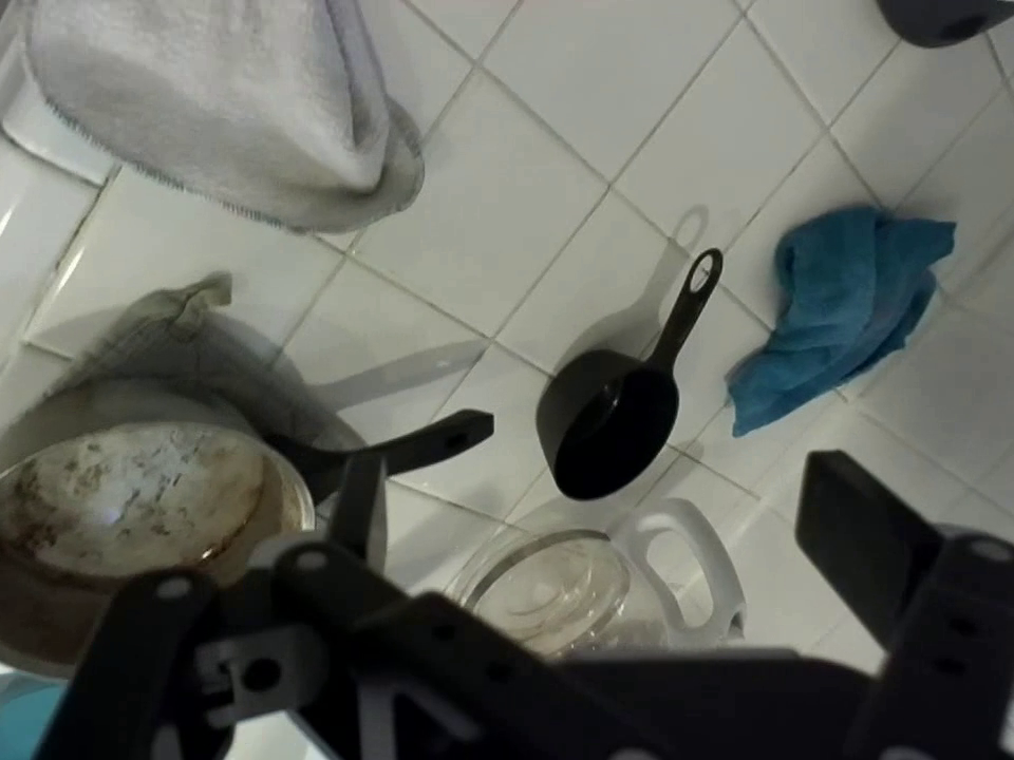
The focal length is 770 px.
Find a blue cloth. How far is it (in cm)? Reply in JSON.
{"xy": [839, 306], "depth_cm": 51.4}
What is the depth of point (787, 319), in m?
0.542
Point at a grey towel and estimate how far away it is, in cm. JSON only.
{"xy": [225, 106], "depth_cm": 33.6}
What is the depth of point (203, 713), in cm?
11.0
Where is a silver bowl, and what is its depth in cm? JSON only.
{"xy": [120, 517], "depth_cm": 42.7}
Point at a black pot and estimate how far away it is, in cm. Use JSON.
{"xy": [612, 429], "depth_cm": 55.2}
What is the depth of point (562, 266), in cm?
46.5
